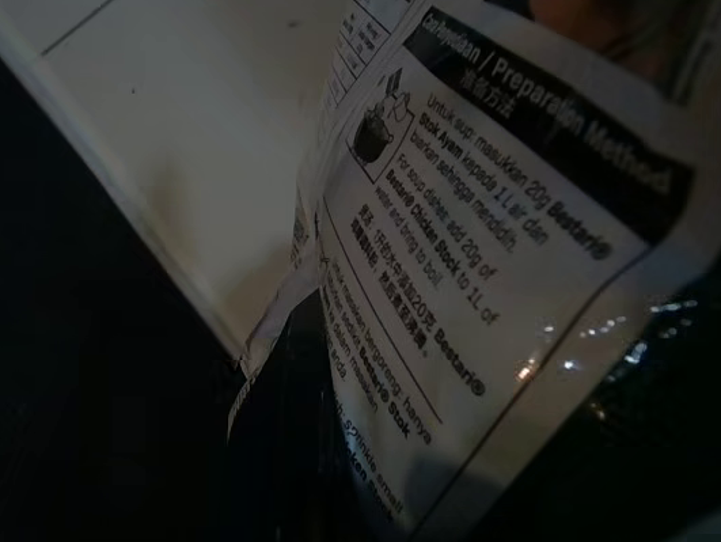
1. What's the as-the-crow-flies distance from the printed food packet at (x=504, y=237) to pixel (x=664, y=41) in cm? Tell me briefly.
About 3.4 centimeters, straight-line.
2. Which is farther out, the printed food packet at (x=504, y=237) or pixel (x=174, y=186)? Answer in a sentence.
My answer is pixel (x=174, y=186).
3. Judge whether pixel (x=664, y=41) lies more than 12 centimeters away from the camera. (Y/N)
N
4. For this image, determine the depth of pixel (x=395, y=199). (in cm) Tell me briefly.
Looks like 7.2 centimeters.
5. Q: distance between pixel (x=371, y=427) and pixel (x=174, y=186) in cm? Tell me briefly.
approx 61.1 centimeters
6. What's the camera's distance to pixel (x=640, y=147) in cm? Tell me briefly.
Estimated at 6.9 centimeters.
